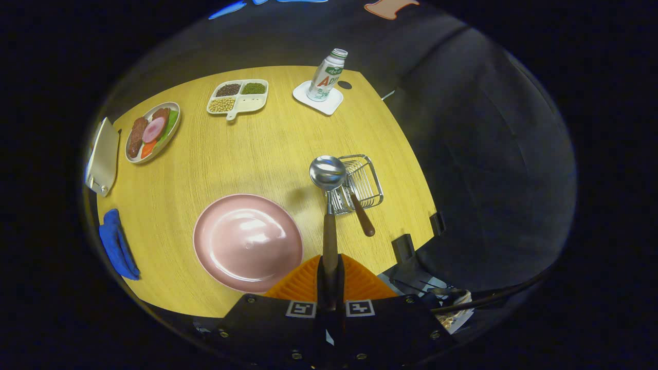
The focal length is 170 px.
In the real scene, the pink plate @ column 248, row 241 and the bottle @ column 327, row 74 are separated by 45.6 centimetres, point to point.
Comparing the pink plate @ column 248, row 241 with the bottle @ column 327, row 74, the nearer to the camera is the pink plate.
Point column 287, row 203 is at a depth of 31.2 centimetres.
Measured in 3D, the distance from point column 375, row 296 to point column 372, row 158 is 40.5 centimetres.
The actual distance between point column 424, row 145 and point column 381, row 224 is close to 62.2 centimetres.
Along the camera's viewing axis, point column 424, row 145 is 74.2 centimetres out.
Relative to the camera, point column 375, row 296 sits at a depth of 7.3 centimetres.
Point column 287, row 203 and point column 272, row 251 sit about 10.9 centimetres from each other.
